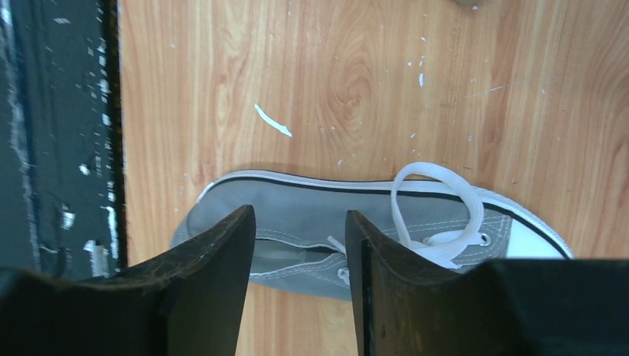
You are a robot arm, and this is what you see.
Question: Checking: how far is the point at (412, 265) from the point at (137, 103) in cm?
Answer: 22.6 cm.

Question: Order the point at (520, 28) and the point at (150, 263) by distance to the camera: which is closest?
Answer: The point at (150, 263).

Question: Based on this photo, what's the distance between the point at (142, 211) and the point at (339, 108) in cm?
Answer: 16.8 cm.

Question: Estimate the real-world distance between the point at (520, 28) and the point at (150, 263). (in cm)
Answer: 25.1 cm.

